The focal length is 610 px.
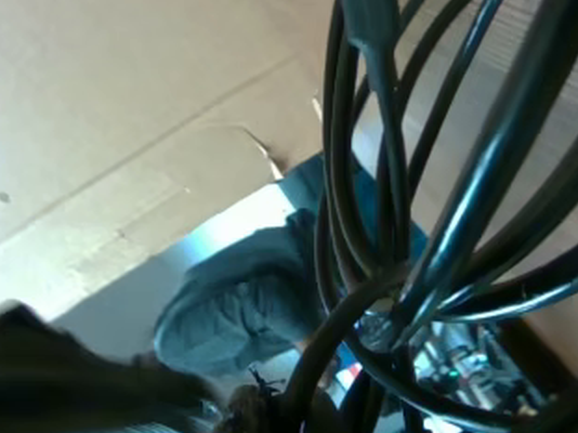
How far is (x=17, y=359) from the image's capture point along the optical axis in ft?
0.586

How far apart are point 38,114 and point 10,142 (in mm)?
54

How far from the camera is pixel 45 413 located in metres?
0.163

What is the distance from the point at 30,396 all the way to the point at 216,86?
713mm

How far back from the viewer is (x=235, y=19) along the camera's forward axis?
807mm

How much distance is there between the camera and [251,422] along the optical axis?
7.8 cm

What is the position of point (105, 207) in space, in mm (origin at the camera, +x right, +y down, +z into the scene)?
(-266, -14, 876)

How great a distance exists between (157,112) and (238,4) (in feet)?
0.606

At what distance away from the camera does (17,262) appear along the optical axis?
0.878m

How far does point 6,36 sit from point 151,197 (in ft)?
0.939

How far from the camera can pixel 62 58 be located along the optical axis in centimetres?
77.3

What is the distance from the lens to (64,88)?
79.1 cm

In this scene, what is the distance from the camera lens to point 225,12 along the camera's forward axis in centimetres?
79.9

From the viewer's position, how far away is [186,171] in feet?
2.899

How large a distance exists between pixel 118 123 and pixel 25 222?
195 mm

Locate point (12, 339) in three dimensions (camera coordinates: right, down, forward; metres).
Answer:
(-0.088, 0.039, 0.193)

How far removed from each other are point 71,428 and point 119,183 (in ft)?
2.442

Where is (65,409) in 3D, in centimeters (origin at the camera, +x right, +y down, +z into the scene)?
(-5.9, 5.1, 16.2)
